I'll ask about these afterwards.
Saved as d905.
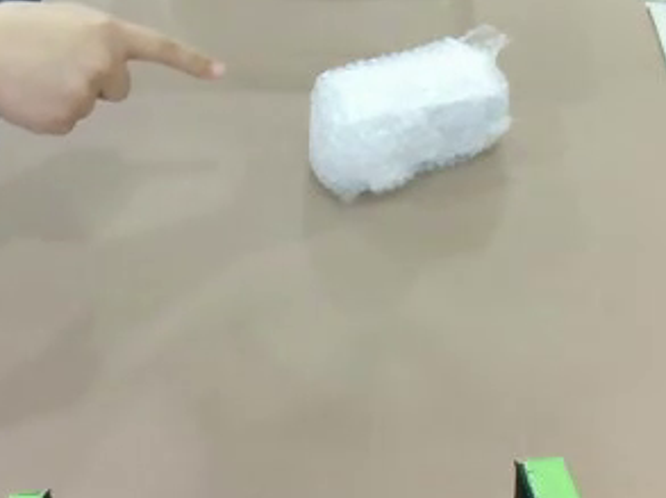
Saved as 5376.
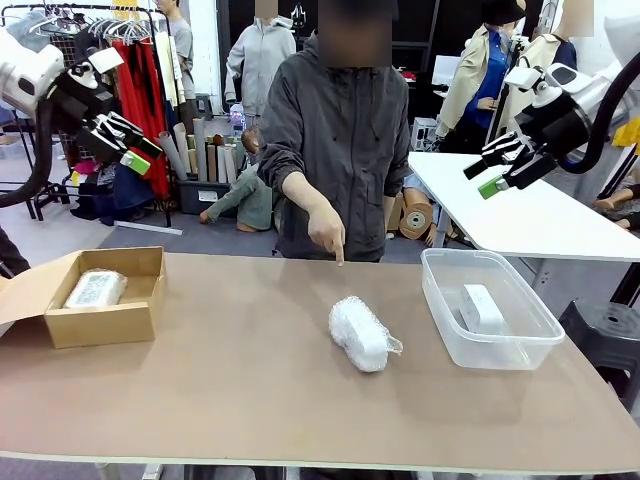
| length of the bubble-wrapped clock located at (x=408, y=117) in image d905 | 6.1 inches |
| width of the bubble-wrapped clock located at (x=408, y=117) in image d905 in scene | 3.6 inches |
